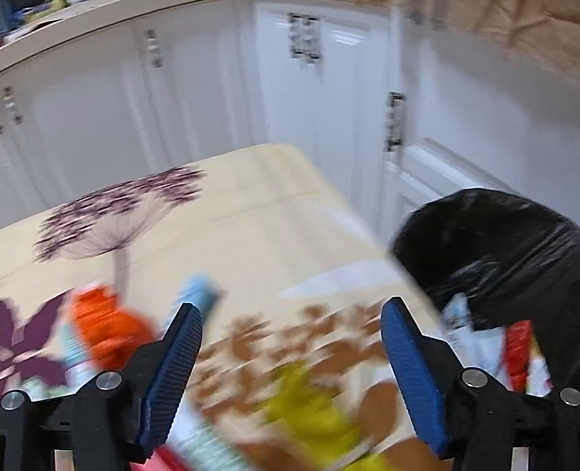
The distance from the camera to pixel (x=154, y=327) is 203 millimetres.
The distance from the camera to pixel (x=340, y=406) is 160 millimetres.
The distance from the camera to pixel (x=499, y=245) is 391 millimetres.
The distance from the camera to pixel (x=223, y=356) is 187 millimetres.
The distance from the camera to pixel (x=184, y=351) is 99 millimetres.
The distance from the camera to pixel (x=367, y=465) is 128 millimetres.
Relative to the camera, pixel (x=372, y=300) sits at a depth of 203 millimetres.
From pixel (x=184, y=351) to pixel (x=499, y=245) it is 415 millimetres.
